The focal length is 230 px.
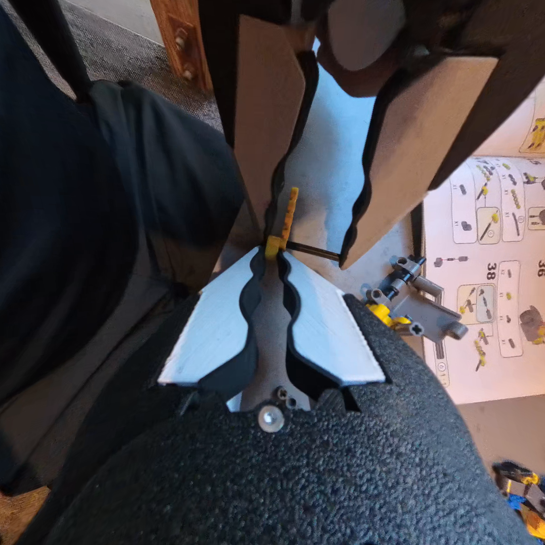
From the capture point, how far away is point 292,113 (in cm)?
8.3

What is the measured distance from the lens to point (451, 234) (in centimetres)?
15.7

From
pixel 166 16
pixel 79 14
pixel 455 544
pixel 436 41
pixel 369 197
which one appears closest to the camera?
pixel 455 544

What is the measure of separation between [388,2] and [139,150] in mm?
262

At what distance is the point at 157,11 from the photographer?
660 millimetres

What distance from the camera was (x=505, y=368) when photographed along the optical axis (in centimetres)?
16.5

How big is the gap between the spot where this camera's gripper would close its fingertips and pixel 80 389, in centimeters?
23.4

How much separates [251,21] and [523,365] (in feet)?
0.842

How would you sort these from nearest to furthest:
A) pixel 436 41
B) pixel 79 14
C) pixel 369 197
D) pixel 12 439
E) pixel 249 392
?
pixel 436 41 → pixel 369 197 → pixel 249 392 → pixel 12 439 → pixel 79 14

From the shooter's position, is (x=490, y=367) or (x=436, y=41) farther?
(x=490, y=367)

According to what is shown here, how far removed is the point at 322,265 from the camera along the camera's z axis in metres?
0.158

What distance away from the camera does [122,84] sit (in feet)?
0.928

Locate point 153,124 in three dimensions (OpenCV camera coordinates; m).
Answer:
(-0.133, -0.165, 0.255)

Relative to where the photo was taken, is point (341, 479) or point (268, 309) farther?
point (268, 309)

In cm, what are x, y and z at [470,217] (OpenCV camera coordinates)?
(13.7, -3.8, 15.8)

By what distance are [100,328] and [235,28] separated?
0.856ft

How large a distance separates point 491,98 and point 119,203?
0.881 ft

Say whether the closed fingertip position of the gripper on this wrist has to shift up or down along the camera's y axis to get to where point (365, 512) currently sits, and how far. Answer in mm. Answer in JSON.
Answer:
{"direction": "down", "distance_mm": 55}

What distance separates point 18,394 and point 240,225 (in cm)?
24.7

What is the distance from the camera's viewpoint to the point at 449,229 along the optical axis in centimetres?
15.6

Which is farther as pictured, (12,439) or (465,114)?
(12,439)

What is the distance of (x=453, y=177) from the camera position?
6.20 inches

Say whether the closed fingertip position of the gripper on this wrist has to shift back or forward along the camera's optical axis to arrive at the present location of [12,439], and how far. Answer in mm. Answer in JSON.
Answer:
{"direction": "forward", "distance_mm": 48}

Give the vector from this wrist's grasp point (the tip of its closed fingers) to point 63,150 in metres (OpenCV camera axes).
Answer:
(-0.148, -0.072, 0.009)

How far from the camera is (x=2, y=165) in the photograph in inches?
4.87

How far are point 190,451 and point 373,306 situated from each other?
0.420 feet

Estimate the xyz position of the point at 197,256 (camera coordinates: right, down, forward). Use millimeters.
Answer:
(-96, -20, 292)
